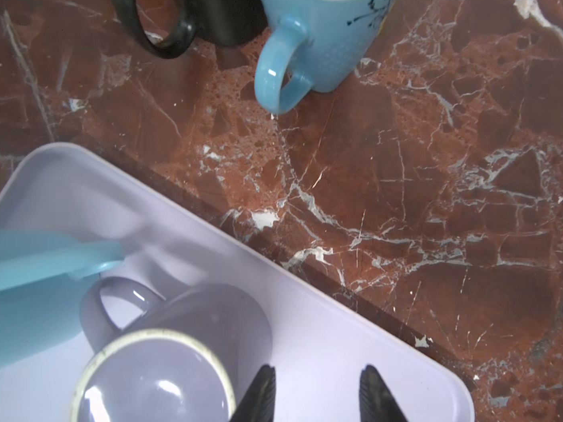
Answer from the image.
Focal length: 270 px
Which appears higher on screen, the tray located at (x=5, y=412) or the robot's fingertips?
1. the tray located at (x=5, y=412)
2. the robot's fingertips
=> 2.
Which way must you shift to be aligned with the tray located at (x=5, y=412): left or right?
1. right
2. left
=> 2.
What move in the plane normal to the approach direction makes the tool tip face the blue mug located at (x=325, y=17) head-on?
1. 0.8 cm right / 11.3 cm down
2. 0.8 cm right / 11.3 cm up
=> 2.
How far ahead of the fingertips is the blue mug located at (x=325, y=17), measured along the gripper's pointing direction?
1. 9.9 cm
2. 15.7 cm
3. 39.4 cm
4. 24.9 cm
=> 1.
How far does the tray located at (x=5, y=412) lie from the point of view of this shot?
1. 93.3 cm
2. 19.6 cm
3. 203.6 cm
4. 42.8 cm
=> 2.
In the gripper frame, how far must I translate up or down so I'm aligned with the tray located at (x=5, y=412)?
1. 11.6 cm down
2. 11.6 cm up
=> 1.
